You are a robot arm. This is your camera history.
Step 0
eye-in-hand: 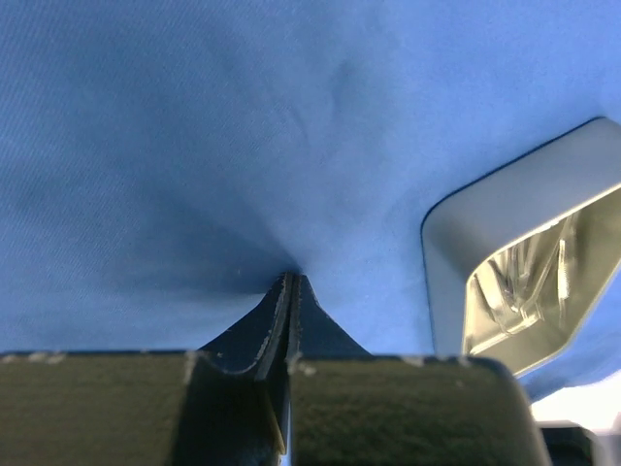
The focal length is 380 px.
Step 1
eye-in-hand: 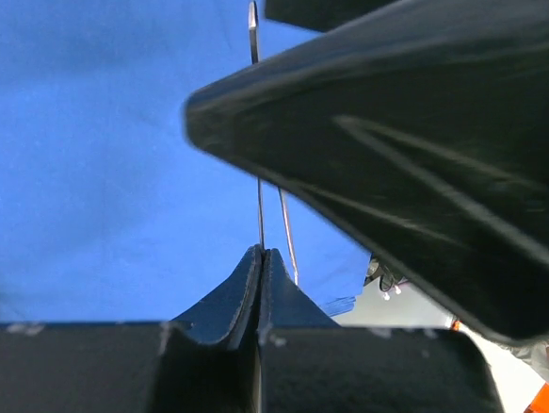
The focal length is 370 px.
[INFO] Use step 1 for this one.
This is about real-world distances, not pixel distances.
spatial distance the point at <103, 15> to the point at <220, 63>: 86 mm
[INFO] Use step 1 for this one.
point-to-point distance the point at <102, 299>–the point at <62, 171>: 115 mm
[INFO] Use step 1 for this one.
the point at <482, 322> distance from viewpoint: 71 mm
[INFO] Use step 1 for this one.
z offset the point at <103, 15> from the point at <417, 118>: 167 mm
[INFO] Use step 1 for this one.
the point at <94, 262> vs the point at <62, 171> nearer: the point at <62, 171>
